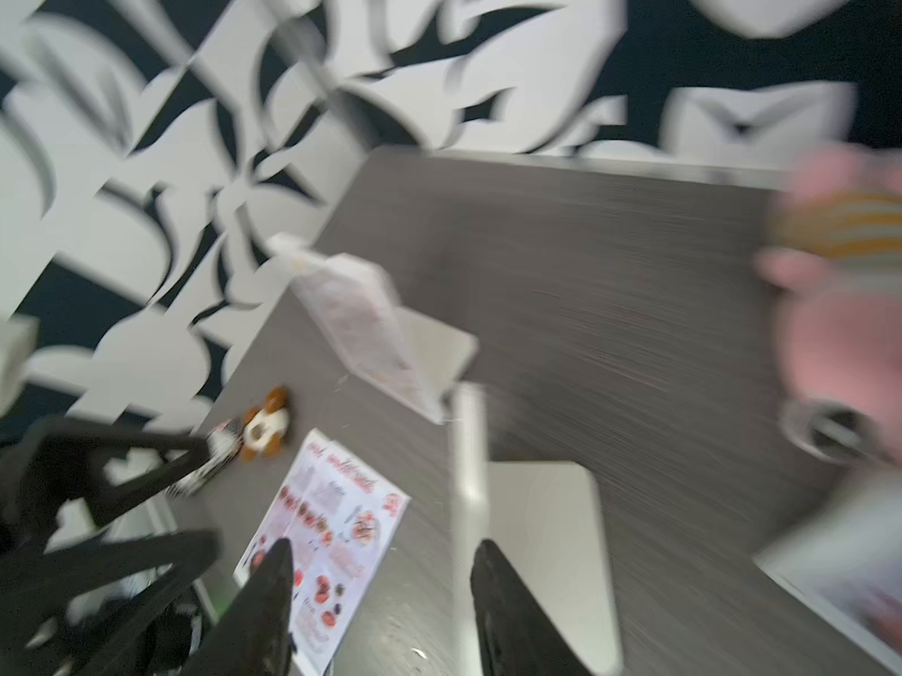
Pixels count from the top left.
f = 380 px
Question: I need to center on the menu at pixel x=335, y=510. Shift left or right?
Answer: Confirmed: left.

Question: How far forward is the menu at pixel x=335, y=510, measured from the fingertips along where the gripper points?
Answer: Estimated 27.5 centimeters.

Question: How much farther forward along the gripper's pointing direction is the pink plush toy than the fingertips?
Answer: Still 15.9 centimeters.

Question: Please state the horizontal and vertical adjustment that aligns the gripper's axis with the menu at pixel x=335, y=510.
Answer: Go 7.9 centimeters to the left and 30.4 centimeters down.

